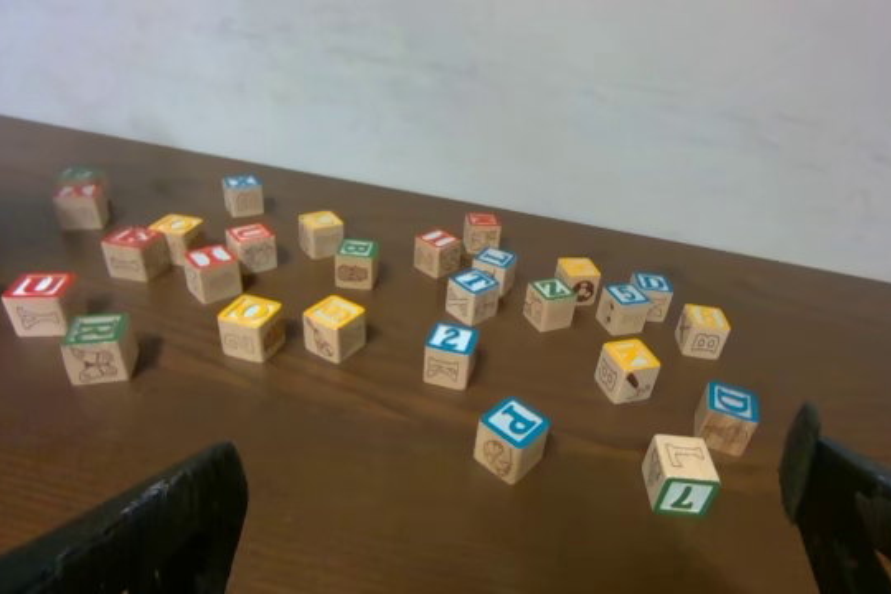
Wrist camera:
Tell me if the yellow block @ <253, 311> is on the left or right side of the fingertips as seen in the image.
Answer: left
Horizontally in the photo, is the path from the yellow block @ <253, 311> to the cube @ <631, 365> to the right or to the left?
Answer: right
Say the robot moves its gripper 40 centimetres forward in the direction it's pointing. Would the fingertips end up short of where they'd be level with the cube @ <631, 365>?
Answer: no
